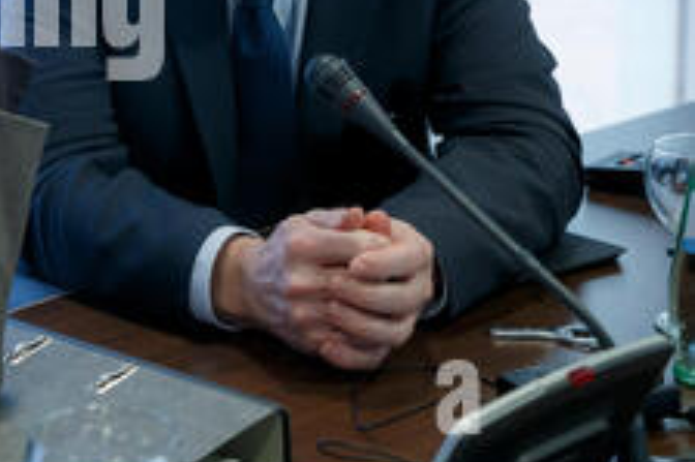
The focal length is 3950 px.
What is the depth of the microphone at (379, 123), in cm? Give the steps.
Edges: (313, 57), (605, 348)
True span across the view ≈ 28.5 cm
Apparent span = √((605 - 313)² + (348 - 57)²) = 412 px
Distance from the camera = focal length × true span / apparent span = 3950 × 28.5 / 412 = 273.2 cm
